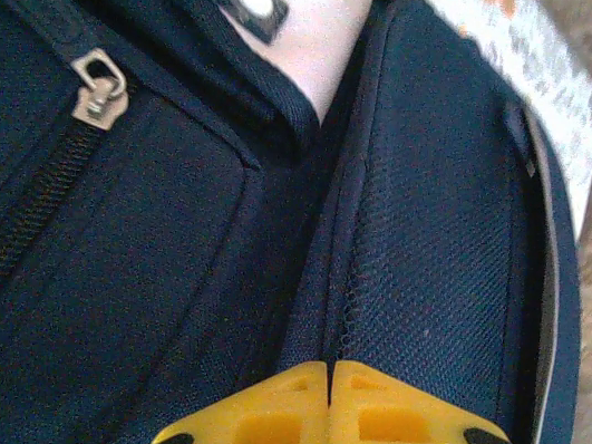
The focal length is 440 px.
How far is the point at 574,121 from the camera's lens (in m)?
0.541

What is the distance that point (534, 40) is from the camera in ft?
1.519

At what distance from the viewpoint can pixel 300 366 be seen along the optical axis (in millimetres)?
87

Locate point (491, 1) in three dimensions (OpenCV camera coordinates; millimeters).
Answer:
(189, -213, 407)

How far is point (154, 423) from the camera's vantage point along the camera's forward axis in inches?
5.31

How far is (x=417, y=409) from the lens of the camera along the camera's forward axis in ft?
0.226

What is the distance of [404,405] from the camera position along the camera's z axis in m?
0.070

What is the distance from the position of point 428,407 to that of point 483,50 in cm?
41.9

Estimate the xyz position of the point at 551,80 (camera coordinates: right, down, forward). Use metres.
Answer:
(0.301, -0.166, 0.492)

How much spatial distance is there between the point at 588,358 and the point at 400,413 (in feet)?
2.161

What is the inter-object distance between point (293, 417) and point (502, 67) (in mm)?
455

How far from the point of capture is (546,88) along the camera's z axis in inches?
19.23

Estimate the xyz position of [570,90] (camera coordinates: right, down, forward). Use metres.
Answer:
(0.346, -0.165, 0.525)

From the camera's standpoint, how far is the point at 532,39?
459mm

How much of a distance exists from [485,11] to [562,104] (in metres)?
0.195

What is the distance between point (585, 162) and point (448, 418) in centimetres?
64.0

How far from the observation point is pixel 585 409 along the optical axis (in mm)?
560
